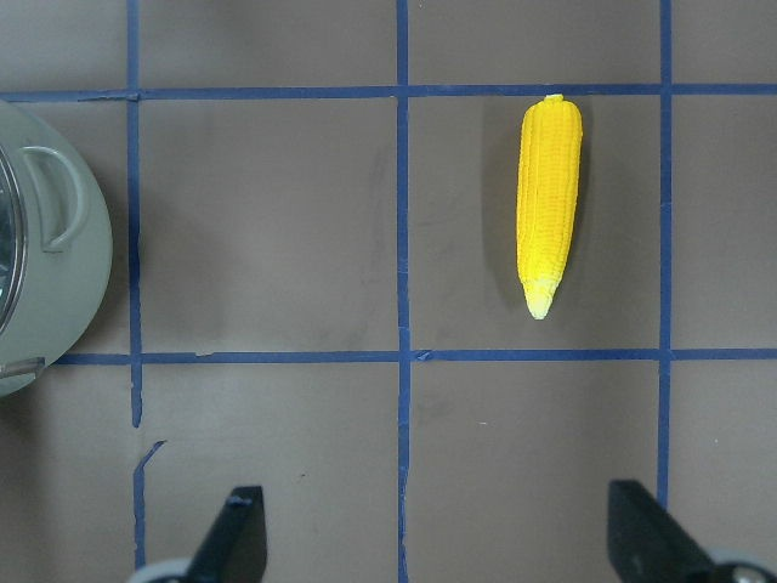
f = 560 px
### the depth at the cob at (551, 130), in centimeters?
45.9 cm

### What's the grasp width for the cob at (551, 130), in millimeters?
46 mm

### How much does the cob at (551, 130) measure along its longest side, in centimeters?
18.7 cm

